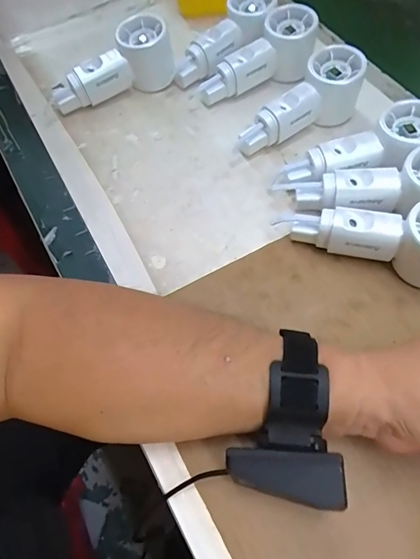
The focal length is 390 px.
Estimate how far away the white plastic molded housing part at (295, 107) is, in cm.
41.1
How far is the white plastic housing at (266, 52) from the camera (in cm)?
44.7
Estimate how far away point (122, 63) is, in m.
0.408
